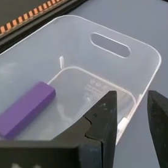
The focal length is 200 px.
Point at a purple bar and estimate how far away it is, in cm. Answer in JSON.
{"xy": [24, 108], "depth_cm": 21.9}
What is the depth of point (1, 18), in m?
1.726
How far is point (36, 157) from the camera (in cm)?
3.5
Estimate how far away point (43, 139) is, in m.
0.217
